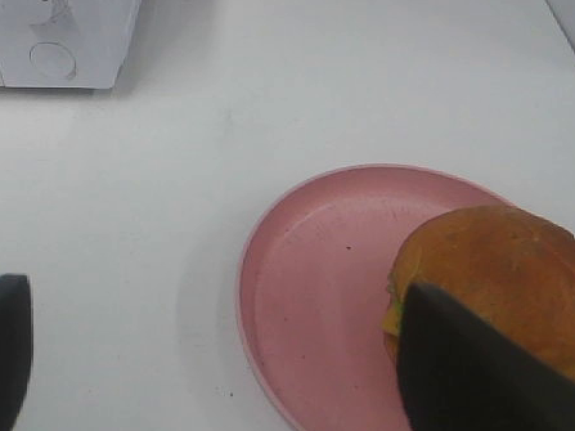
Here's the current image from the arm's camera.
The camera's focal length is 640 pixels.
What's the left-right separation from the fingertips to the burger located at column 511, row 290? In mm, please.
133 mm right
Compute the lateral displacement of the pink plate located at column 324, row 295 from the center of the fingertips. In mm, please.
69 mm right
